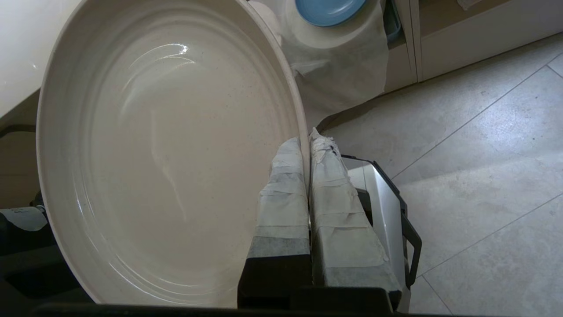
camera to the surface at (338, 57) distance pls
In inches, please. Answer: 27.7 in.
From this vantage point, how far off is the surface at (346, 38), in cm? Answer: 67.1 cm.
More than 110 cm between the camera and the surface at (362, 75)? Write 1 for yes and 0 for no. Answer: 0
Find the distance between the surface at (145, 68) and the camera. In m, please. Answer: 0.194 m.
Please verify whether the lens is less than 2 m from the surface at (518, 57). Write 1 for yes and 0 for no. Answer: 1
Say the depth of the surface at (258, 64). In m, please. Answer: 0.163 m.
